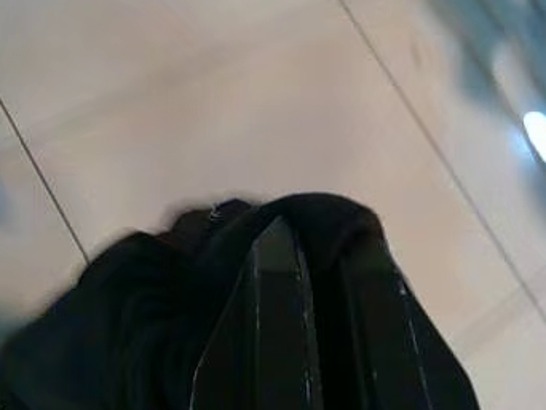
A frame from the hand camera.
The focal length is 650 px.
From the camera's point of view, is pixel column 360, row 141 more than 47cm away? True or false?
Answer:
true
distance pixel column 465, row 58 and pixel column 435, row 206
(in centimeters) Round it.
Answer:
The straight-line distance between pixel column 465, row 58 and pixel column 435, row 206 is 26cm.
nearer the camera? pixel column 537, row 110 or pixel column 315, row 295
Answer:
Weighing pixel column 537, row 110 against pixel column 315, row 295 for camera distance, the nearer is pixel column 315, row 295.
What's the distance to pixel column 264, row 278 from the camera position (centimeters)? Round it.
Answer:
The z-distance from the camera to pixel column 264, row 278 is 8cm.
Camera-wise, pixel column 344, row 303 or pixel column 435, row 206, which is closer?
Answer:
From the camera's viewpoint, the closer of pixel column 344, row 303 and pixel column 435, row 206 is pixel column 344, row 303.
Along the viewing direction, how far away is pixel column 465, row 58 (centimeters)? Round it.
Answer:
Measured from the camera, pixel column 465, row 58 is 102cm away.
